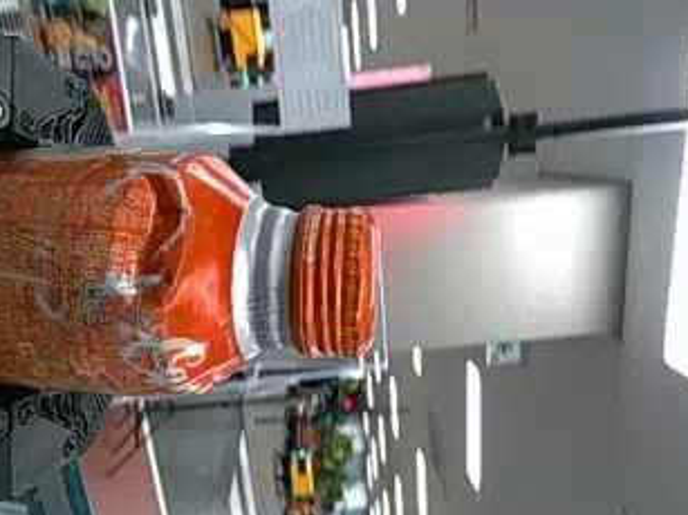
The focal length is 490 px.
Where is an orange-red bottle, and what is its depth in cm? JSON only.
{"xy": [99, 272], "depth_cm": 11.5}
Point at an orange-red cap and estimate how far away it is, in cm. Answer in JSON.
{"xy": [335, 263], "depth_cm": 12.2}
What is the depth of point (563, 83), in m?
2.61
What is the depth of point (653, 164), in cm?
197.9
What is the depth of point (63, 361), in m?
0.12
